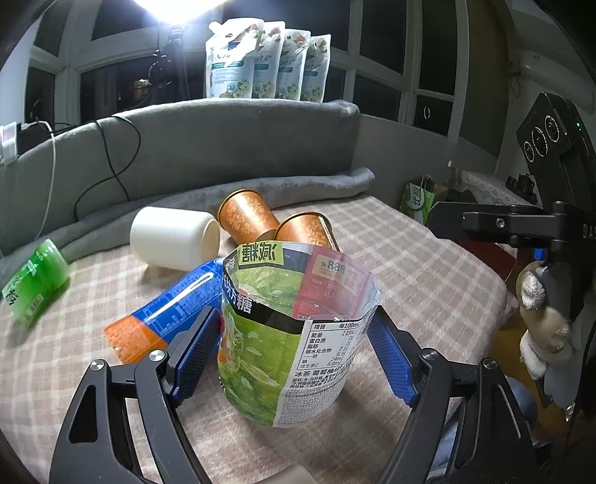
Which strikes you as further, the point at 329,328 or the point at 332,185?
the point at 332,185

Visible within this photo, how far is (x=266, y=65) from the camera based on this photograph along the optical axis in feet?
1.290

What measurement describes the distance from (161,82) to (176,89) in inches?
1.44

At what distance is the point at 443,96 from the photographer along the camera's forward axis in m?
1.246

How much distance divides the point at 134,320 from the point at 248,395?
3.67 inches

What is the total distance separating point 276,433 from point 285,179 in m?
0.376

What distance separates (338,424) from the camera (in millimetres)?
131

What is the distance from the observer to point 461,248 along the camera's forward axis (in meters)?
0.343

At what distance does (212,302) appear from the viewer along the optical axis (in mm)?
151

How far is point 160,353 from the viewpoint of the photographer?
0.235 feet

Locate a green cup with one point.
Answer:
(34, 283)

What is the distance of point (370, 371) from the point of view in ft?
0.553

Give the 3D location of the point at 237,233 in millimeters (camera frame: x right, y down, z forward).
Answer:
(-69, -17, 272)

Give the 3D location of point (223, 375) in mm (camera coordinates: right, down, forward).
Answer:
(-36, 66, 101)

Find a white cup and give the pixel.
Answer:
(175, 238)

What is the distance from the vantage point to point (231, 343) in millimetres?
92

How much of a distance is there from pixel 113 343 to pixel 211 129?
0.331m

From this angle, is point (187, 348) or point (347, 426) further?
point (347, 426)

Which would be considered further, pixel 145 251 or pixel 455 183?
pixel 455 183
